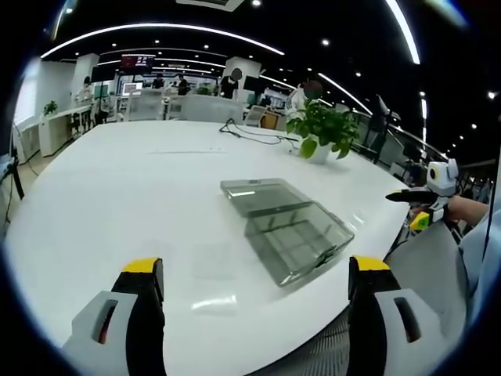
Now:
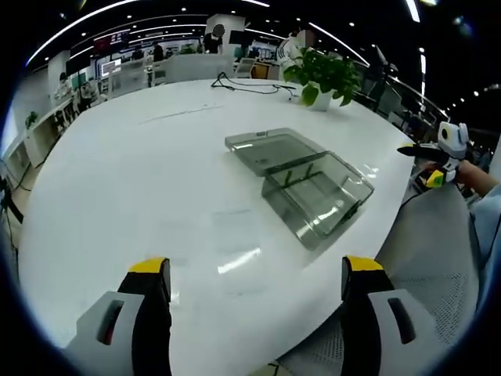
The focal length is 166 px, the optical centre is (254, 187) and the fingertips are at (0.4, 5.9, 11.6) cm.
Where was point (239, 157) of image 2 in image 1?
[229, 200]
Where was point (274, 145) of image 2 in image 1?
[264, 192]
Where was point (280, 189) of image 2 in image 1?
[261, 233]
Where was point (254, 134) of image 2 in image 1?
[247, 181]
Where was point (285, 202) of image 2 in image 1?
[264, 244]
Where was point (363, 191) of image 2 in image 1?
[343, 237]
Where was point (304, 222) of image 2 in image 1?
[279, 263]
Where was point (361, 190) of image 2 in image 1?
[341, 237]
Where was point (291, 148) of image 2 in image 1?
[279, 196]
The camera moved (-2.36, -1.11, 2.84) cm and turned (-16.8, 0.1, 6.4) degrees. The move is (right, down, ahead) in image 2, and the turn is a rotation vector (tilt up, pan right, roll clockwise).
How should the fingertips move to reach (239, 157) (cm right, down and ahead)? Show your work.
Match in image 1: (229, 200)
Lens distortion: small
With the camera's turn undone = (229, 200) rotated by (16.8, -0.1, -6.4) degrees = (227, 154)
Parallax in x = 227 − 239 = -12 px
Pixels from centre = 227 − 254 = -27 px
Depth = (focal length × move right − pixels from centre × move ahead) / parallax = (166 × (-2.36) − (-27) × 2.84) / (-12) = (-391.76 − (-76.68)) / (-12) = -315.08 / (-12) = 26.3 cm
Right of the camera = (x − centre x) × depth / focal length = (239 − 254) × 26.3 / 166 = -2.4 cm
Down from the camera = (y − centre y) × depth / focal length = (157 − 187) × 26.3 / 166 = -4.8 cm
Offset = (right, down, depth) − fingertips = (-2.4, -4.8, 26.3) − (0.4, 5.9, 11.6) = (-2.8, -10.7, 14.7) cm
Between the fingers? no
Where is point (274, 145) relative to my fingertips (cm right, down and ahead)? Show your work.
Match in image 1: (264, 192)
Lens distortion: too large to triangulate
Depth ≈ 31.6 cm
Right of the camera ≈ 3.9 cm
Down from the camera ≈ -8.2 cm
Offset = (right, down, depth) − fingertips = (3.9, -8.2, 31.6) − (0.4, 5.9, 11.6) = (3.5, -14.1, 20.0) cm
Between the fingers? no
